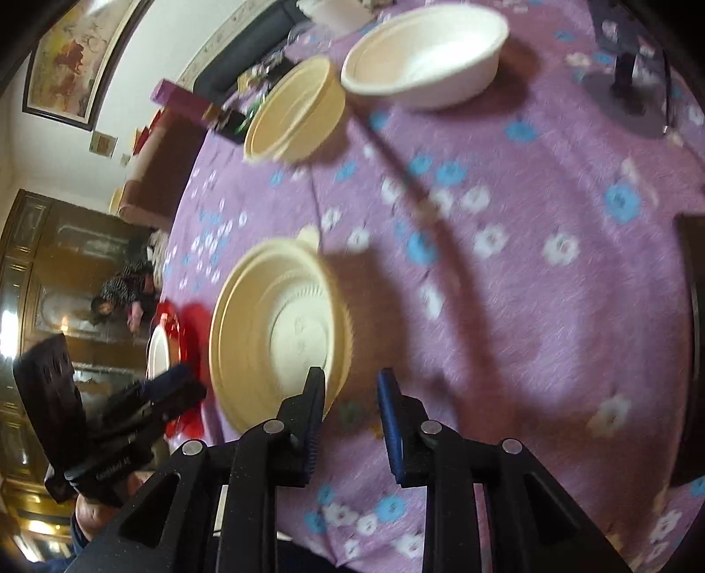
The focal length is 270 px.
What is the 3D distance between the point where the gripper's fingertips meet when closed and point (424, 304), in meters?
0.065

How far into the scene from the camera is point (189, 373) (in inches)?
8.31

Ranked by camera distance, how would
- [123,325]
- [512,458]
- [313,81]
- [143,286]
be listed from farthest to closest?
[123,325]
[143,286]
[313,81]
[512,458]

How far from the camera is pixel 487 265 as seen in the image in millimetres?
141

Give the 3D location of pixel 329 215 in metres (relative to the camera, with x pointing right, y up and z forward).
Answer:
(-0.016, 0.076, 0.223)

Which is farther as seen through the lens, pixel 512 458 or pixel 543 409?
pixel 543 409

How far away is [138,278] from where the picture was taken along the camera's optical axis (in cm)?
196.6

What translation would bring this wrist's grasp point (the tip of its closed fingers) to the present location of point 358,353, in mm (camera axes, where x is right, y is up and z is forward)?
(6, 3, 54)

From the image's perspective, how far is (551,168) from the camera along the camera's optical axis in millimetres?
117

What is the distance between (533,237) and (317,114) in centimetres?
19.9

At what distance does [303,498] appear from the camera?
0.177 m

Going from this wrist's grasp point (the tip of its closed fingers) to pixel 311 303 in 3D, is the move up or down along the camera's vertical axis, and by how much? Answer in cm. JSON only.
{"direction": "up", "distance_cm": 3.7}

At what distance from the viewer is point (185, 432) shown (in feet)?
0.929

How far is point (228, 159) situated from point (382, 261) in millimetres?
403

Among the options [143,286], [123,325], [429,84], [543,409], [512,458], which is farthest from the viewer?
[123,325]

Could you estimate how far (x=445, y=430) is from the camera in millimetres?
75

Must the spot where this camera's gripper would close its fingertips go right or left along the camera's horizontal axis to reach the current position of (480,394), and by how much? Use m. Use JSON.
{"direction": "right", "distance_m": 0.070}

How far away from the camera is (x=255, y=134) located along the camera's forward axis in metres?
0.274

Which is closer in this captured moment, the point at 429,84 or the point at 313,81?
the point at 429,84

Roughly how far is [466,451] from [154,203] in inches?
64.27

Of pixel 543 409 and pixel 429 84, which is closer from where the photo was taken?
pixel 543 409

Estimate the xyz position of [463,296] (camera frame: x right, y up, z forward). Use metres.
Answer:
(0.066, 0.004, 0.145)

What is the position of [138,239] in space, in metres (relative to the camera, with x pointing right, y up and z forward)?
(-2.693, 0.826, 2.624)

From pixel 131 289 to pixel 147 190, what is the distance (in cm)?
130.6

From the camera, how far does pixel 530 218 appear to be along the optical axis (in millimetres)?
126

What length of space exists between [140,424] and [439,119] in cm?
31.5

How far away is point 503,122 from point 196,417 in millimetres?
434
